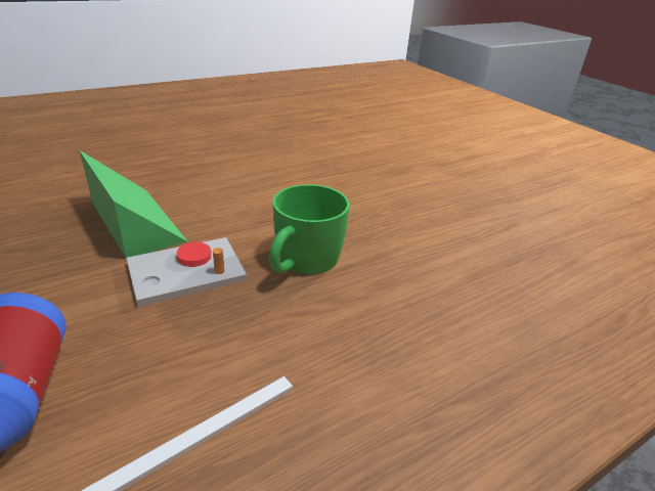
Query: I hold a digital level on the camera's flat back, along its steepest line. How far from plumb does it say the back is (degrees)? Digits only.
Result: 34
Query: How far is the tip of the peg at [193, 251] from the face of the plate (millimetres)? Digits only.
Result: 7
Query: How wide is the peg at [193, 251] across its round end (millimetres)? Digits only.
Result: 34
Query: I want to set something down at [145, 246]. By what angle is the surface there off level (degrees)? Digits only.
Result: 90
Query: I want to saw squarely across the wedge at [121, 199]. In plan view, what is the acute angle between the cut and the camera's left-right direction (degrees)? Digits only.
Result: 38
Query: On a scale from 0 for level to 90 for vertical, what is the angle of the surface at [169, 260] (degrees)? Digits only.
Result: 0
